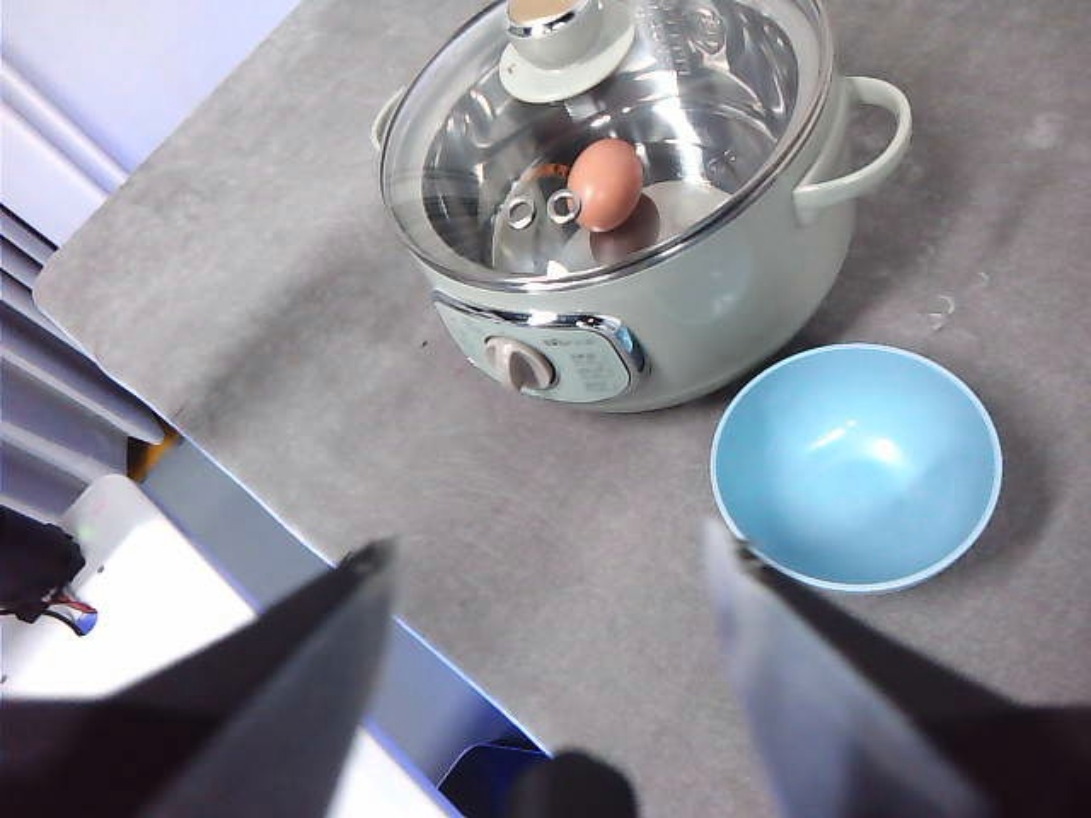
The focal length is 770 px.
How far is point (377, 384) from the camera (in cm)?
53.9
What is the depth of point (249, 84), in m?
0.809
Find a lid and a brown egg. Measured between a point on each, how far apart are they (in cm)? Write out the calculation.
Lid: at (703, 92), depth: about 45.3 cm
Brown egg: at (607, 174), depth: about 43.4 cm
Offset in the image plane: about 7.8 cm
Depth offset = 45.3 - 43.4 = 1.9 cm
Straight-line distance = sqrt(offset in the image plane^2 + depth offset^2) = sqrt(7.8^2 + 1.9^2) = 8.0 cm
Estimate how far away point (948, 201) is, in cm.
44.9
